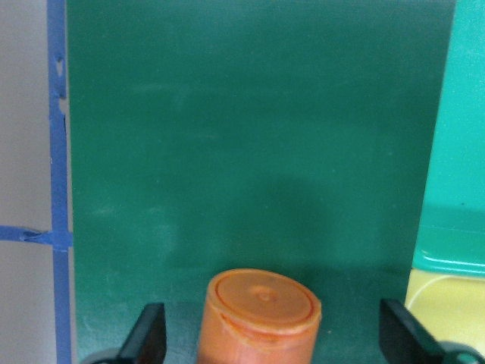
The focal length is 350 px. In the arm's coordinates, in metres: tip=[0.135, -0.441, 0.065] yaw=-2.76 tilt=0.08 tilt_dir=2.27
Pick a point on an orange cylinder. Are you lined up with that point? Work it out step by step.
Orange cylinder: pixel (261, 318)
Where the gripper would land: (270, 311)
Error right in the image ≈ -0.006 m
Error up in the image ≈ 0.013 m
Image right, in the arm's axes = (cos(yaw), sin(yaw)) = (cos(-2.76), sin(-2.76)) = (-0.928, -0.372)
Image up, in the arm's axes = (-sin(yaw), cos(yaw)) = (0.372, -0.928)
Move = error right * image right + error up * image up = -0.006 * (-0.928, -0.372) + 0.013 * (0.372, -0.928) = (0.010, -0.010) m
Goal = tip + move = (0.135, -0.441) + (0.010, -0.010) = (0.145, -0.451) m
Length of the move = sqrt(0.010^2 + (-0.010)^2) = 0.014 m
Lined up (within 0.02 m)? 0.014 < 0.02, so yes
